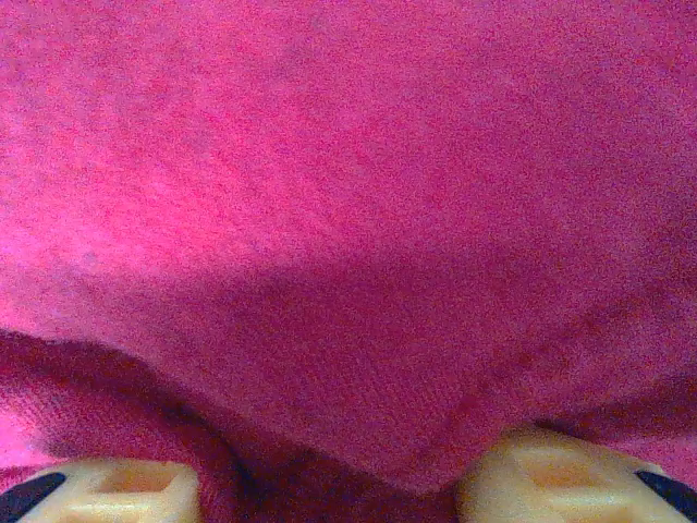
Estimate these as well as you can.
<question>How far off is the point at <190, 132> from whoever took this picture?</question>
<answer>Its depth is about 2.5 inches.</answer>
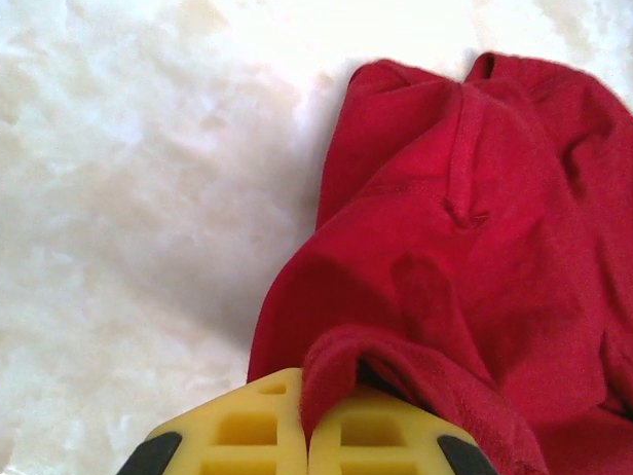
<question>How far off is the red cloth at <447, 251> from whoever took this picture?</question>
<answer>Its depth is about 7.8 inches.</answer>
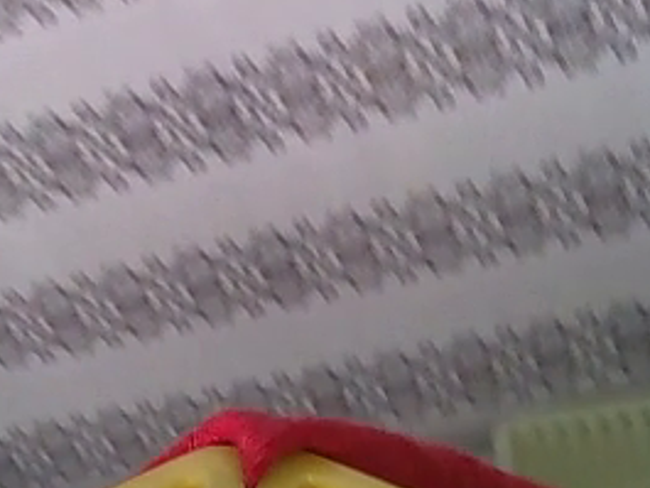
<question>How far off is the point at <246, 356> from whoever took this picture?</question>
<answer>Its depth is about 30.5 inches.</answer>
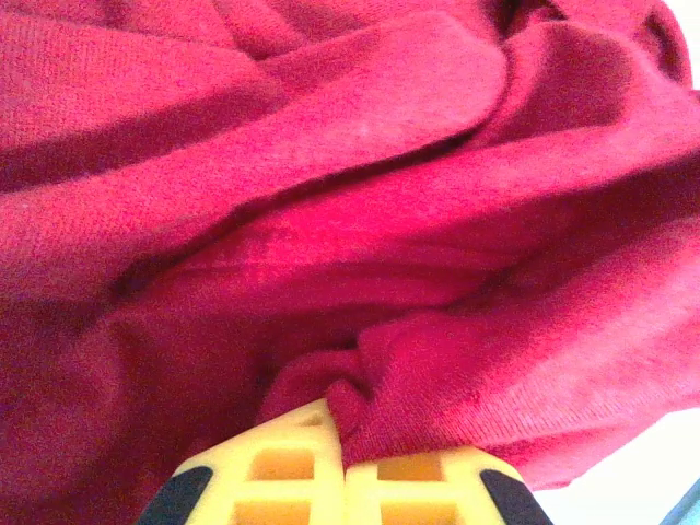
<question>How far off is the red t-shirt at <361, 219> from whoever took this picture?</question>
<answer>Its depth is about 3.7 inches.</answer>
